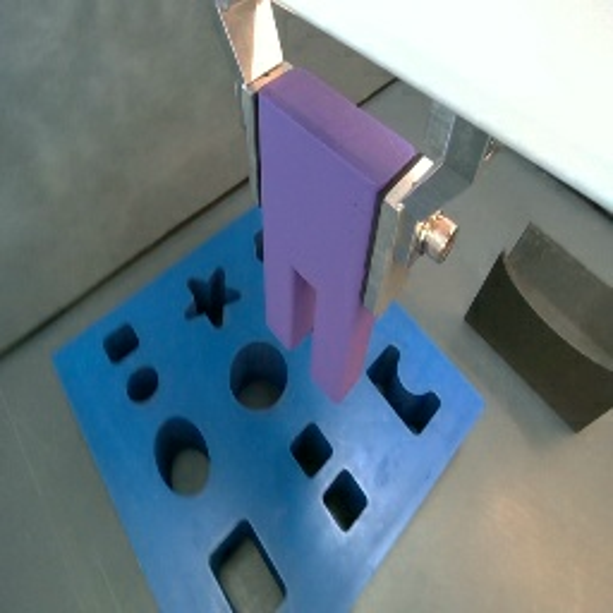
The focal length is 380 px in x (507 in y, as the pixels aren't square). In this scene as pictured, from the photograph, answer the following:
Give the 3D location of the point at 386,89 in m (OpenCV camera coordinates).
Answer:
(0.125, -0.235, 0.533)

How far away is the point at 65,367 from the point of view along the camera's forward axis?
0.265 m

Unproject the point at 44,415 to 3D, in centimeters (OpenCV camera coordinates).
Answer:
(-20.6, 6.4, 30.0)

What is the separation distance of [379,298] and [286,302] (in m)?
0.057

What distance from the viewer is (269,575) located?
260 millimetres

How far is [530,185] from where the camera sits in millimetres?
461

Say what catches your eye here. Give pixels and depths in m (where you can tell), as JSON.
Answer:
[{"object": "purple block", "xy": [319, 228], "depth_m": 0.135}, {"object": "dark notched block", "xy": [549, 324]}, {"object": "blue board", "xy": [216, 504], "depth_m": 0.232}]

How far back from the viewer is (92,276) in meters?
0.348

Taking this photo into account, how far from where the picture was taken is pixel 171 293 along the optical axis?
297mm

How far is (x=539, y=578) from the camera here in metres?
0.269

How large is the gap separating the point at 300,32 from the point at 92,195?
27.7 centimetres

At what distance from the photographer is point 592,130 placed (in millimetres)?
61

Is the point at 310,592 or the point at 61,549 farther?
the point at 61,549

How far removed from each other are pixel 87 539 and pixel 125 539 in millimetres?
27

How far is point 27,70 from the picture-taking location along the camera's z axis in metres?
0.307

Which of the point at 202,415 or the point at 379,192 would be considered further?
the point at 202,415

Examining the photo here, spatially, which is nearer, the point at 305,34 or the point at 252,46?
the point at 252,46

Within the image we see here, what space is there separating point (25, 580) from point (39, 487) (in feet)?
0.153
